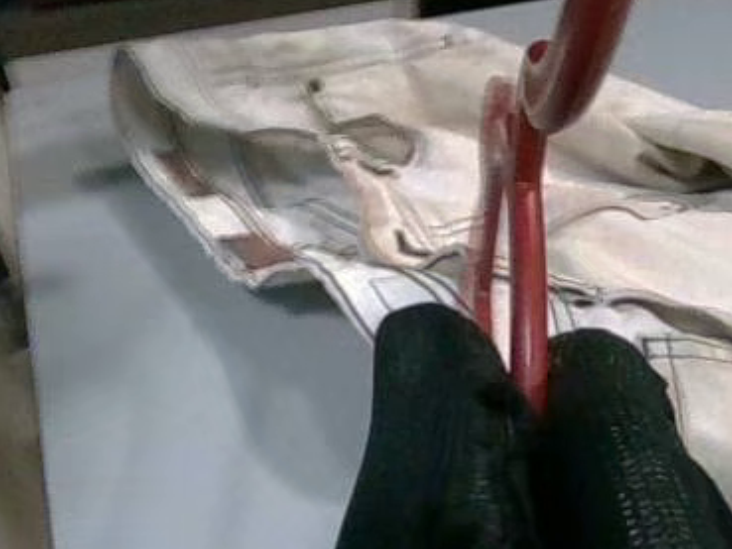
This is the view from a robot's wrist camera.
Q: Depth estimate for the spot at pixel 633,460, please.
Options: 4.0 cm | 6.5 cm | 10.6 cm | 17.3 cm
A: 6.5 cm
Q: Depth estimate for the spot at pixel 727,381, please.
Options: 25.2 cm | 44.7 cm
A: 25.2 cm
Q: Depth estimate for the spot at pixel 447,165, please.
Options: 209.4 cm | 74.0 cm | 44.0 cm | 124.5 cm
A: 44.0 cm
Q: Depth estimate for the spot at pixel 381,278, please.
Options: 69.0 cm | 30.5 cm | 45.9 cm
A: 30.5 cm
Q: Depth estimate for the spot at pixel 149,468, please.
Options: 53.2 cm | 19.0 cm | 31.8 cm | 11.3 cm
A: 31.8 cm
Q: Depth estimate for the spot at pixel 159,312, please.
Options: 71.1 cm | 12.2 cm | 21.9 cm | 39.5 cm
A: 39.5 cm
